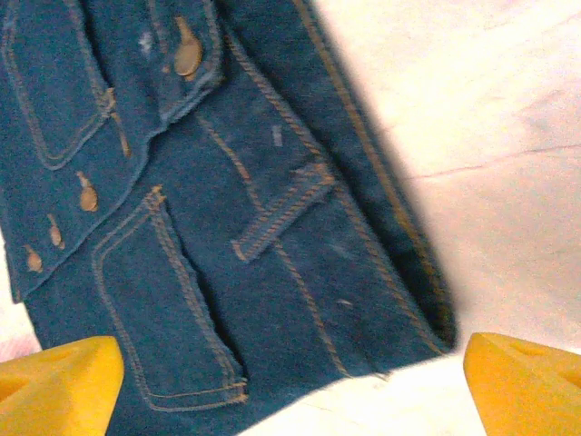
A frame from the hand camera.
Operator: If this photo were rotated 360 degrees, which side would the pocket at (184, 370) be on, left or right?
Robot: Left
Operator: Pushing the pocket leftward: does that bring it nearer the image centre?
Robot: No
